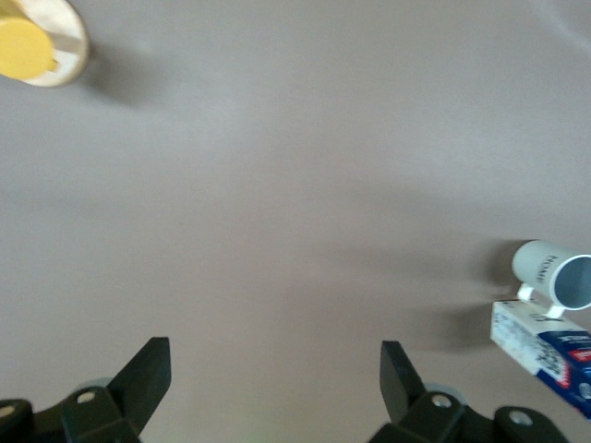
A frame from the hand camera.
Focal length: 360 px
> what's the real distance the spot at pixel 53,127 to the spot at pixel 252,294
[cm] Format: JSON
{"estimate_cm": 39.8}
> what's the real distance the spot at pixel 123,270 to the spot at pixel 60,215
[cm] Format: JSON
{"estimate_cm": 12.9}
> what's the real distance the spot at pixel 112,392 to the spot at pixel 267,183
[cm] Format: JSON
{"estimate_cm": 46.0}
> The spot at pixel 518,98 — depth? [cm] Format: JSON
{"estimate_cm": 53.6}
